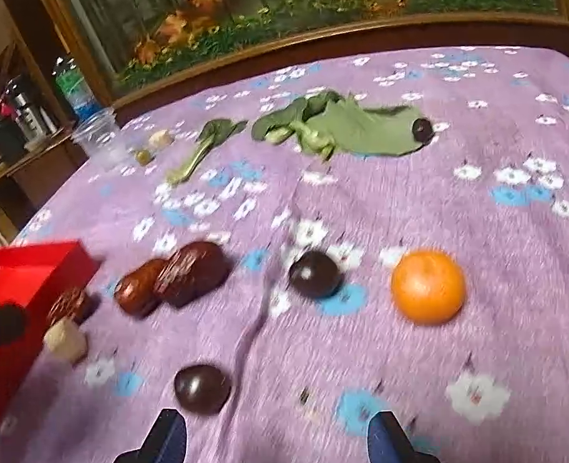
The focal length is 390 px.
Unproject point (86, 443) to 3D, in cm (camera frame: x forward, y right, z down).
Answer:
(17.0, -11.3, 11.3)

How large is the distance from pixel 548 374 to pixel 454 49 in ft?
1.946

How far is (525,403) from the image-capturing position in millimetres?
125

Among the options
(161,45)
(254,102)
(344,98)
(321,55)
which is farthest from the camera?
(161,45)

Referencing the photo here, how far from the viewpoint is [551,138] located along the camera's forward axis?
0.925 feet

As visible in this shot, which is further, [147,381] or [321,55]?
[321,55]

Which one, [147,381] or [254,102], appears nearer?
[147,381]

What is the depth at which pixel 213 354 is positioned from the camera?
0.197 meters

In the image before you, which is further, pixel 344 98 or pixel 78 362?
pixel 344 98

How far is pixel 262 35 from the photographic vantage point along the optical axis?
4.177 ft

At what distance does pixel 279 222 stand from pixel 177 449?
196 millimetres

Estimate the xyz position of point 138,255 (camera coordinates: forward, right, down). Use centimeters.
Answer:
(31.1, -12.5, 1.7)

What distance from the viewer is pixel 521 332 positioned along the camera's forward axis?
0.500ft

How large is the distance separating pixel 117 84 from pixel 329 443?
1673 mm

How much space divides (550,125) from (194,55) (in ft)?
4.299

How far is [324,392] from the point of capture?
0.161 m

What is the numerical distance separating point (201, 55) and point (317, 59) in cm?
42.9

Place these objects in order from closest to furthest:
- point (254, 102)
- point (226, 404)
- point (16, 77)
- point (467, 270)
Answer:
point (226, 404)
point (467, 270)
point (254, 102)
point (16, 77)

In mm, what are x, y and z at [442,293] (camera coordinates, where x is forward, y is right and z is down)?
(159, 71, 25)

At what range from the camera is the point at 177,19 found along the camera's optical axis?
1.244 m

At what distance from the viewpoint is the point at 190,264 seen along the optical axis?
0.227 meters

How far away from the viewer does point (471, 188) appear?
0.823 feet

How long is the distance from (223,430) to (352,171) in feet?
0.732
